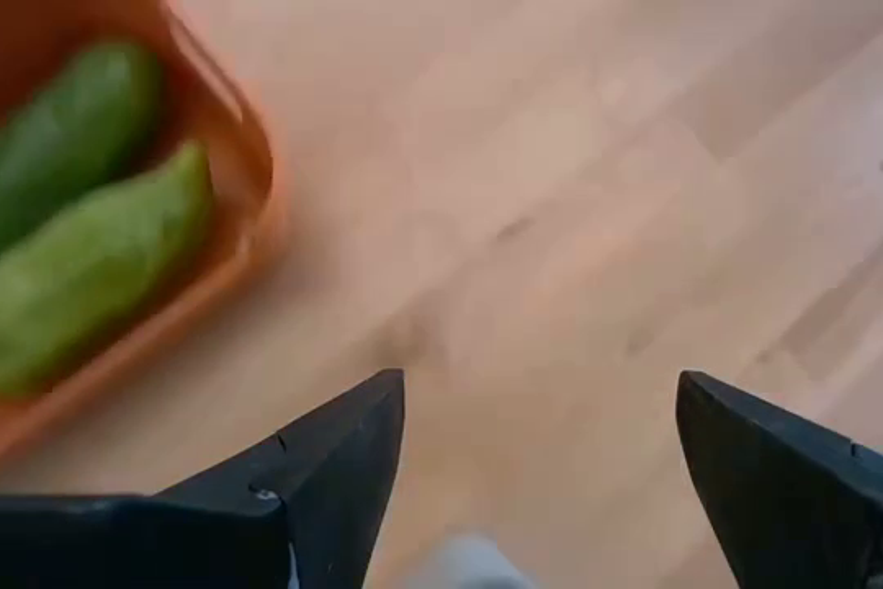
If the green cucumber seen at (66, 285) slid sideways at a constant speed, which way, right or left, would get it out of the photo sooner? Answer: Left.
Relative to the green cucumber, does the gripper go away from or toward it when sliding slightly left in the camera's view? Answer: Toward.
